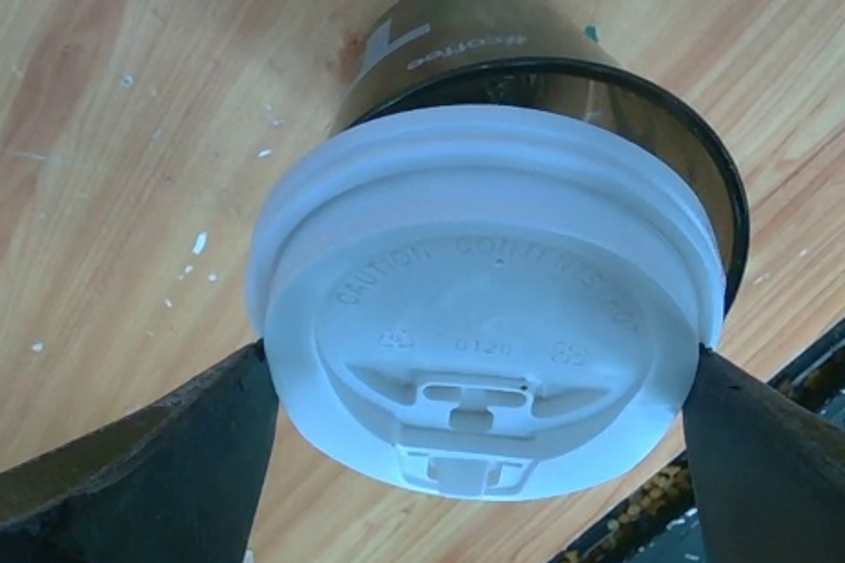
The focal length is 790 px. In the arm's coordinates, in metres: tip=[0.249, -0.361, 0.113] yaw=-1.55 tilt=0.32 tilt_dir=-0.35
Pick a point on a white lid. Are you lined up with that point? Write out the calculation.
White lid: at (488, 305)
Spot straight below the gripper: (480, 358)
Offset right in the image: about -0.001 m
Offset up in the image: about 0.021 m
Image right, in the arm's axes = (cos(yaw), sin(yaw)) = (cos(-1.55), sin(-1.55)) = (0.021, -1.000)
Image up, in the arm's axes = (-sin(yaw), cos(yaw)) = (1.000, 0.021)
Move = offset right * image right + offset up * image up = -0.001 * (0.021, -1.000) + 0.021 * (1.000, 0.021) = (0.021, 0.001) m
Target = tip + move = (0.249, -0.361) + (0.021, 0.001) = (0.270, -0.360) m
Length of the move = sqrt(0.021^2 + 0.001^2) = 0.021 m
Lined up (within 0.02 m)? 0.021 >= 0.02, so no
